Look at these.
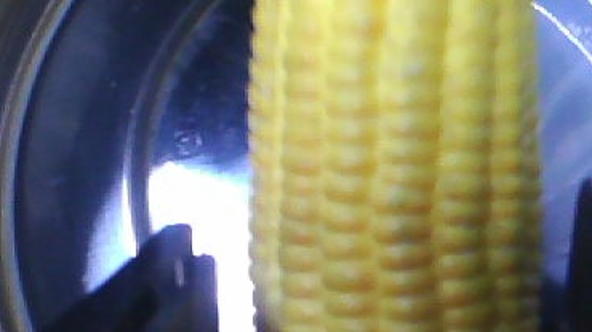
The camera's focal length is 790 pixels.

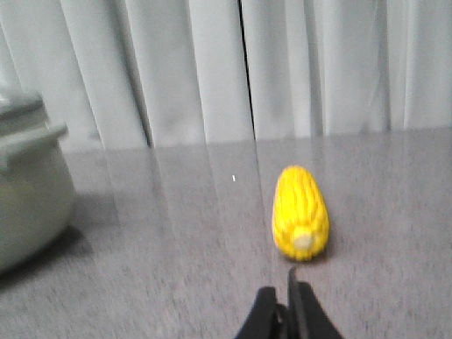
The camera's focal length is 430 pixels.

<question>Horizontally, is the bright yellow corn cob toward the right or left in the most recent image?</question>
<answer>Right.</answer>
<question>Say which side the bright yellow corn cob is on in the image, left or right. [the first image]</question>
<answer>Right.</answer>
